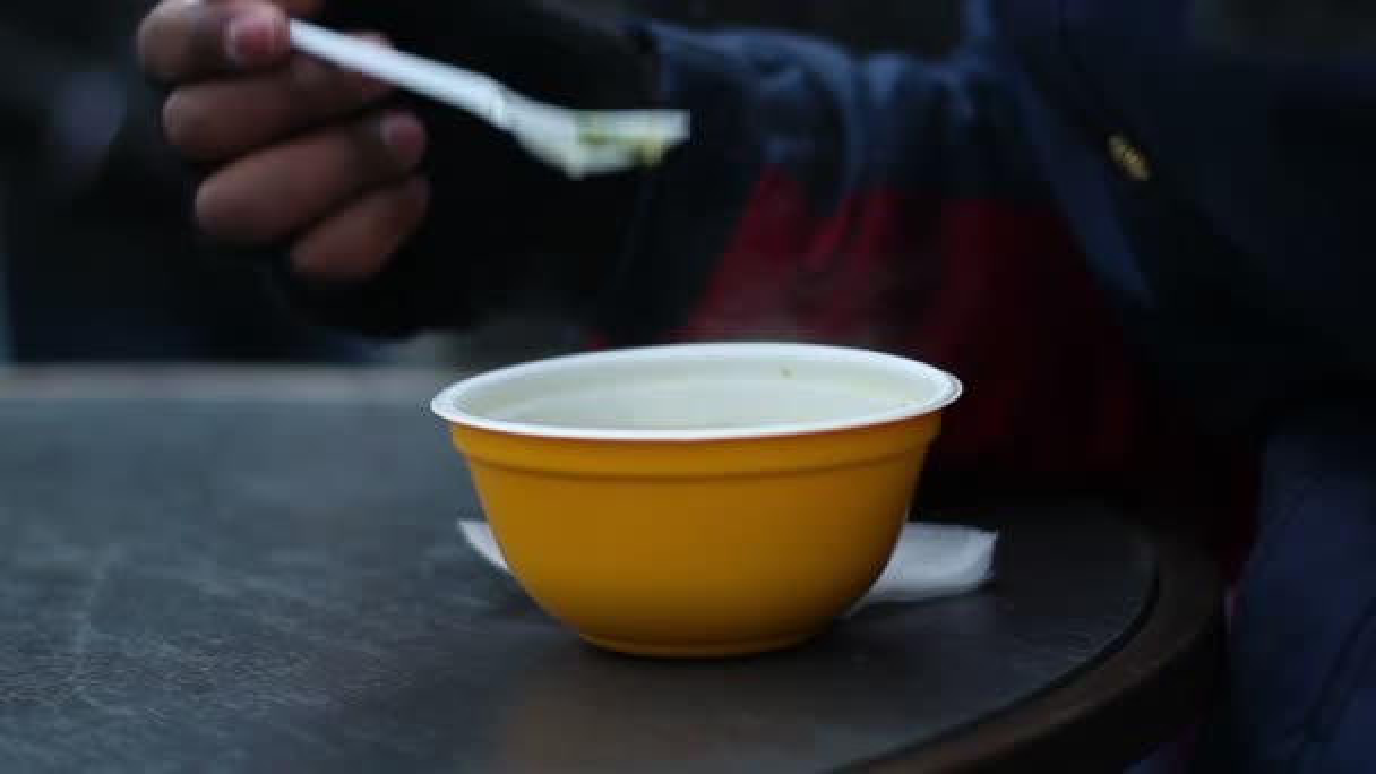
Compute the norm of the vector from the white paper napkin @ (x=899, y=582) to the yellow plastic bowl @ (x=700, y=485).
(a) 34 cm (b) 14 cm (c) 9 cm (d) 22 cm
(c)
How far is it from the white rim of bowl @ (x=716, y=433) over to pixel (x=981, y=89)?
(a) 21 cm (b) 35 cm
(b)
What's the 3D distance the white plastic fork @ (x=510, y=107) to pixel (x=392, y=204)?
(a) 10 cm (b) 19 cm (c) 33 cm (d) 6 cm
(a)
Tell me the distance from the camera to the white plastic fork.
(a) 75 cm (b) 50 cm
(a)
